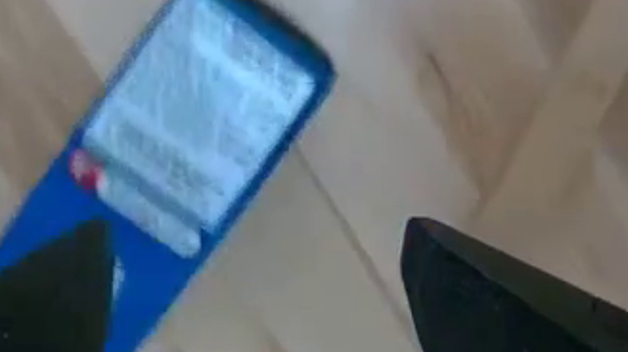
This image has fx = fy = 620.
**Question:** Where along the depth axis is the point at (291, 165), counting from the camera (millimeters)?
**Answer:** Roughly 217 millimeters

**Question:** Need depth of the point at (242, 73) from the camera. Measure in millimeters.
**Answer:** Roughly 186 millimeters

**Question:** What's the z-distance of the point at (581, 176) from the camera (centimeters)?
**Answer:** Roughly 23.0 centimeters

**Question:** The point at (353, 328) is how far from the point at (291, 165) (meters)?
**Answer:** Roughly 0.063 meters

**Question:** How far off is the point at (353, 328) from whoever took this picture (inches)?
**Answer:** Roughly 9.0 inches

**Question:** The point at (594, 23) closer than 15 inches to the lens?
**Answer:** Yes

